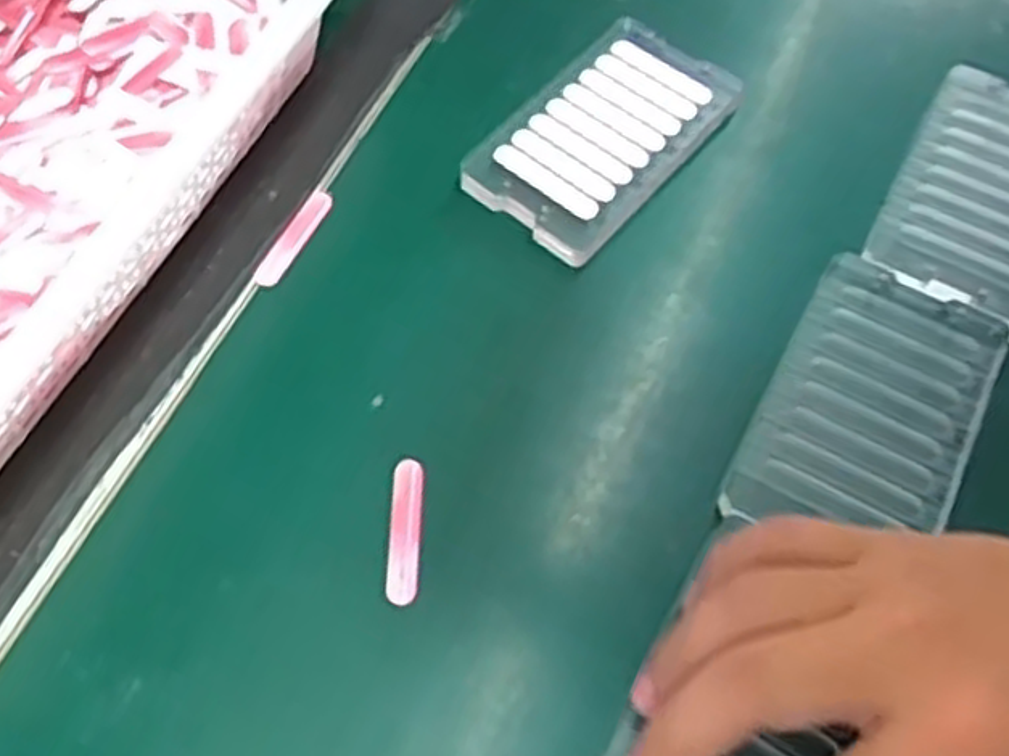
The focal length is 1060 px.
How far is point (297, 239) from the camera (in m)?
0.445
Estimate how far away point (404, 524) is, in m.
0.372
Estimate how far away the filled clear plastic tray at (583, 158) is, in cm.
46.7
